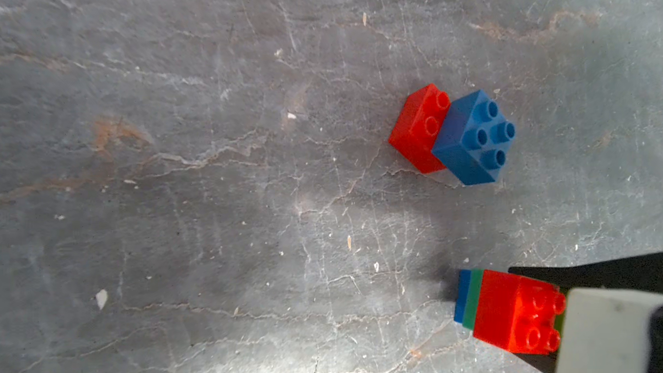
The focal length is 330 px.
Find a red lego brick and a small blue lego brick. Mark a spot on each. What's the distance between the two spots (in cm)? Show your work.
Red lego brick: pixel (427, 105), depth ~ 17.3 cm
Small blue lego brick: pixel (476, 133), depth ~ 15.6 cm
Gap in the image plane ~ 2.6 cm
Depth gap = 17.3 - 15.6 = 1.7 cm
Distance = sqrt(gap in the image plane**2 + depth gap**2) = sqrt(2.6**2 + 1.7**2) = 3.1 cm
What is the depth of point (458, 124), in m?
0.164
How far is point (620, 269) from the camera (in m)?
0.143
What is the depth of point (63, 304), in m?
0.118
